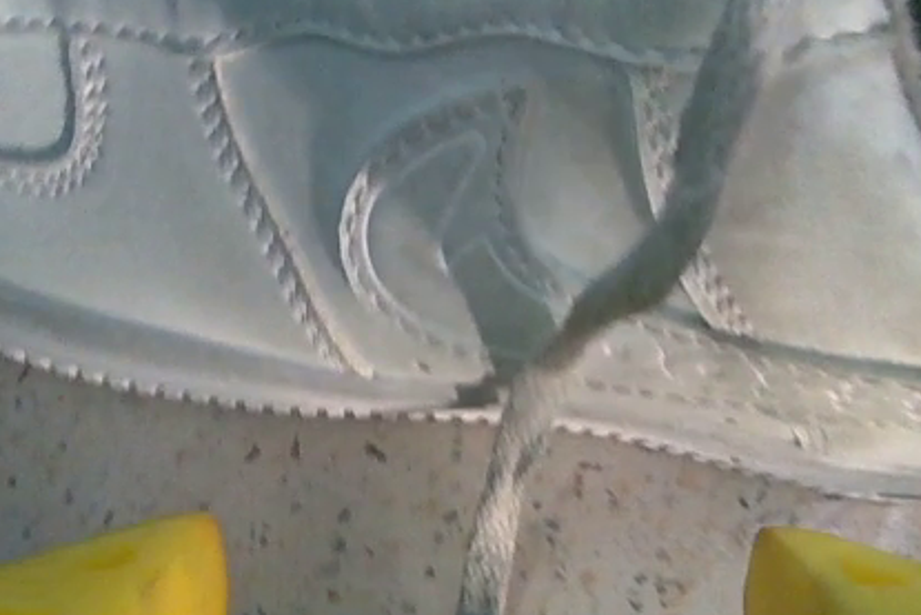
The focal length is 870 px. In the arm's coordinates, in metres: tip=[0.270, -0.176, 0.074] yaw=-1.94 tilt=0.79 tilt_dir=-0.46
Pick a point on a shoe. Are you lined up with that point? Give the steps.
Shoe: pixel (225, 69)
Spot straight below the gripper: (455, 557)
Error right in the image ≈ -0.034 m
Error up in the image ≈ 0.059 m
Image right, in the arm's axes = (cos(yaw), sin(yaw)) = (cos(-1.94), sin(-1.94)) = (-0.361, -0.933)
Image up, in the arm's axes = (-sin(yaw), cos(yaw)) = (0.933, -0.361)
Move = error right * image right + error up * image up = -0.034 * (-0.361, -0.933) + 0.059 * (0.933, -0.361) = (0.067, 0.010) m
Goal = tip + move = (0.270, -0.176) + (0.067, 0.010) = (0.337, -0.166) m
Length of the move = sqrt(0.067^2 + 0.010^2) = 0.068 m
Lined up (within 0.02 m)? 0.068 >= 0.02, so no
